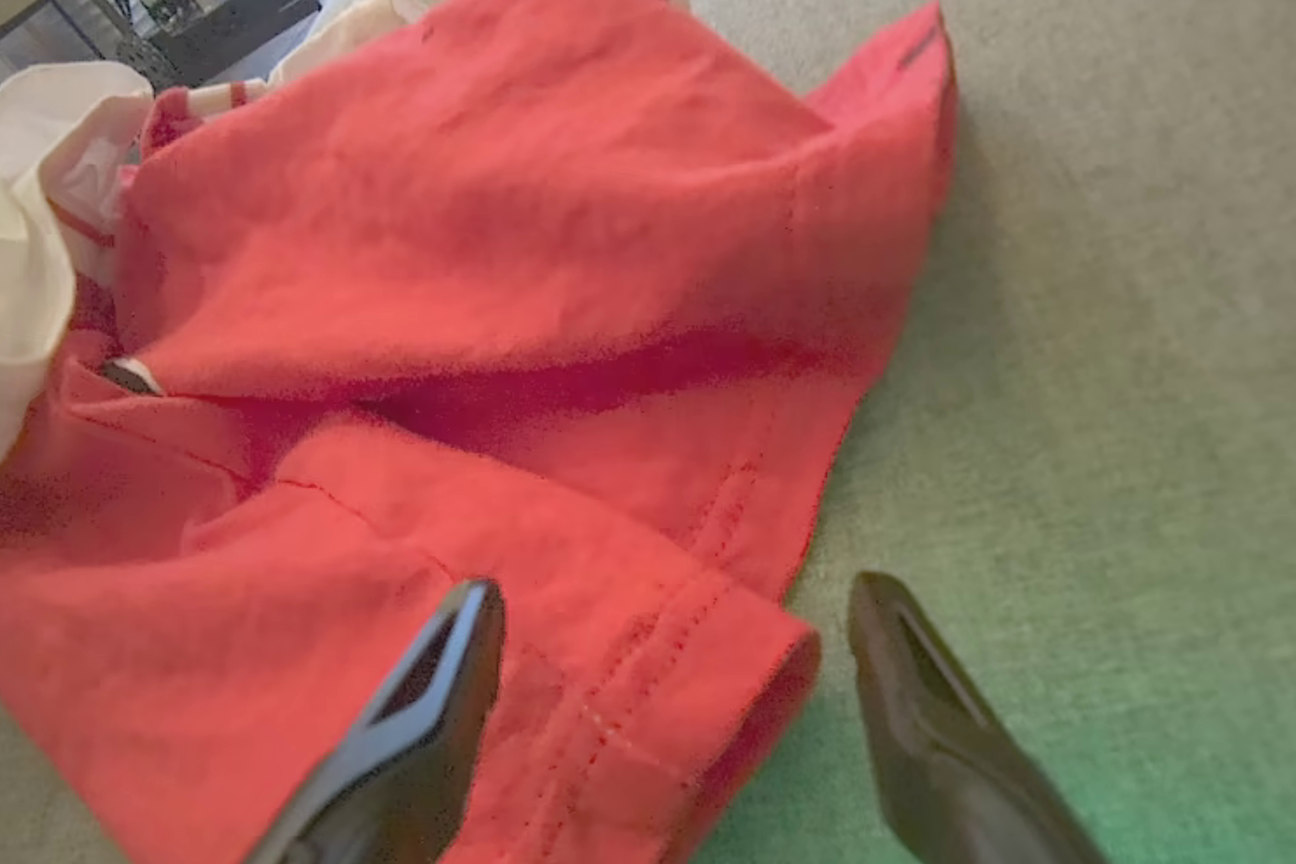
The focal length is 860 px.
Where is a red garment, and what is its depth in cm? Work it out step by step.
Pixel: (515, 268)
Edge pixels: (131, 857), (768, 77)
Size in pixels = √((768 − 131)² + (857 − 77)²) = 1007 px
Physical size ≈ 15.9 cm
Distance = focal length × physical size ÷ size in pixels = 860 × 15.9 ÷ 1007 = 13.6 cm
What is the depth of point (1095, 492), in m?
0.112
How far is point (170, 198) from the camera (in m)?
0.192
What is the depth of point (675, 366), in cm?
13.7
